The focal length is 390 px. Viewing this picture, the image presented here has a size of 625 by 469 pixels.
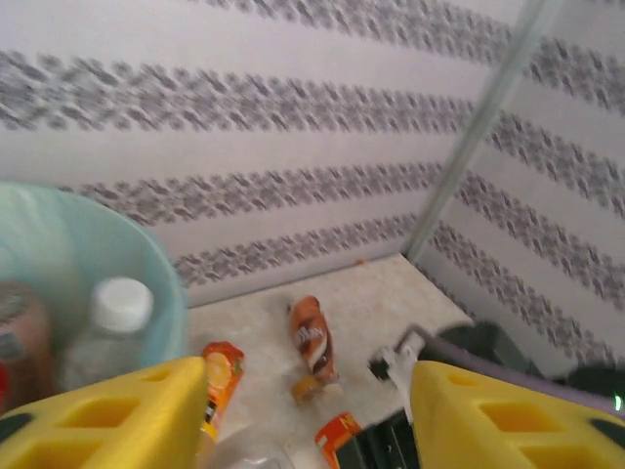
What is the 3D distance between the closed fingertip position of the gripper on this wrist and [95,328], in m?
0.204

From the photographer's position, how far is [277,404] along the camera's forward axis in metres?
0.536

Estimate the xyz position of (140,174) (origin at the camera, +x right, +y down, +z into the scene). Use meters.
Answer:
(-0.197, -0.075, 0.454)

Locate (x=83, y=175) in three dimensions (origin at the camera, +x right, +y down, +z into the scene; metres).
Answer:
(-0.244, -0.068, 0.417)

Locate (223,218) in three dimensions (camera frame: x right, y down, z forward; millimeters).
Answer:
(-123, -29, 573)

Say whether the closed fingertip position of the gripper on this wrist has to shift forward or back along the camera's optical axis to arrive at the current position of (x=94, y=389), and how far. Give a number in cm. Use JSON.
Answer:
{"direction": "back", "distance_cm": 2.1}

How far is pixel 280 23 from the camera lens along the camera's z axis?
1.442ft

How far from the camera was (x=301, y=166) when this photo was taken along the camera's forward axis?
1.963ft

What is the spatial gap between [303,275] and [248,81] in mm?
425

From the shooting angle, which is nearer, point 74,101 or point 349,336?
point 74,101

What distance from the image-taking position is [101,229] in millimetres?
303

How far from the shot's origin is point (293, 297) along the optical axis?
2.345ft

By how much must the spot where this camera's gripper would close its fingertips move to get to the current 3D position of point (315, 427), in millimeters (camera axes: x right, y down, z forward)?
(13, 225, 429)

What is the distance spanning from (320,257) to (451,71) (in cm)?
41.4

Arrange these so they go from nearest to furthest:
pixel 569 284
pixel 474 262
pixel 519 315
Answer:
pixel 569 284 < pixel 519 315 < pixel 474 262

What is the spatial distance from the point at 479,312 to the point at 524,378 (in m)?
0.623

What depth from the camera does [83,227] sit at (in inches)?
12.08

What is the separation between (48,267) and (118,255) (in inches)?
3.04

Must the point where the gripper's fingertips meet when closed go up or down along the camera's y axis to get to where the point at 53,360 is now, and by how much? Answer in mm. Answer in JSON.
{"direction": "down", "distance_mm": 76}

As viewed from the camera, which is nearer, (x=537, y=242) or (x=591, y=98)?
(x=591, y=98)

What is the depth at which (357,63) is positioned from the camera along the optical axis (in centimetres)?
53.8

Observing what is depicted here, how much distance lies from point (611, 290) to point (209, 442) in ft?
2.259

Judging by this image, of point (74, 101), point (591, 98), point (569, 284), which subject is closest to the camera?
point (74, 101)

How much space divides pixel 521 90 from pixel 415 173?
9.54 inches

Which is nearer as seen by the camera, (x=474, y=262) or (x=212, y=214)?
(x=212, y=214)

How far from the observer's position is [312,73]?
0.507m

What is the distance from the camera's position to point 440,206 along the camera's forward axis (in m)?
0.878
